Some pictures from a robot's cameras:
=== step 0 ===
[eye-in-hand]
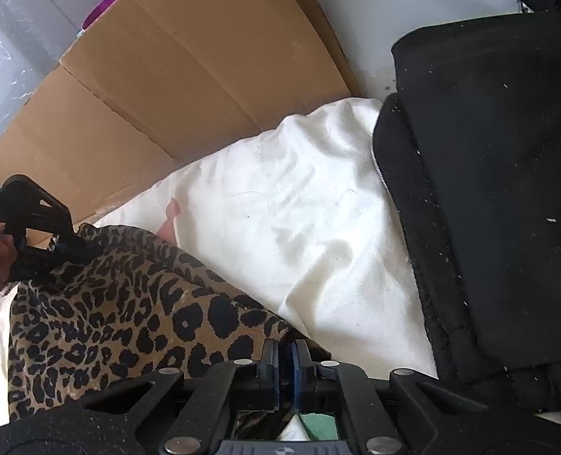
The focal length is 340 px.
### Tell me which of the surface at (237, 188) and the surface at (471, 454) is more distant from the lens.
The surface at (237, 188)

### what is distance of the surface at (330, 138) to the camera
27.7 centimetres

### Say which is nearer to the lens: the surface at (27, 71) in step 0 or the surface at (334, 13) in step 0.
The surface at (334, 13) in step 0

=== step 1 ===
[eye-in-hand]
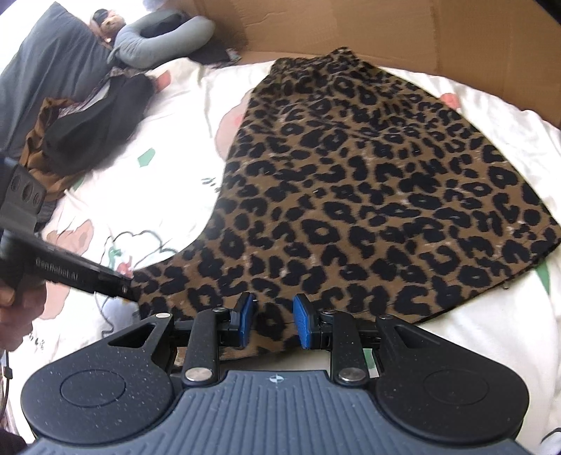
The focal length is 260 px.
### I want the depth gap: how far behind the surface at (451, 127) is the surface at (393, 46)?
11.4 centimetres

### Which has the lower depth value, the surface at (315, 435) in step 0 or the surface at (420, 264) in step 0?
The surface at (315, 435) in step 0

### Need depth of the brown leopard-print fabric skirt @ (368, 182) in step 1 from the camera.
22.7 centimetres

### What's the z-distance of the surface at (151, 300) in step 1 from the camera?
20.4 centimetres

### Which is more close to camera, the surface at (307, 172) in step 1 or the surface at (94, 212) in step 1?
The surface at (307, 172) in step 1

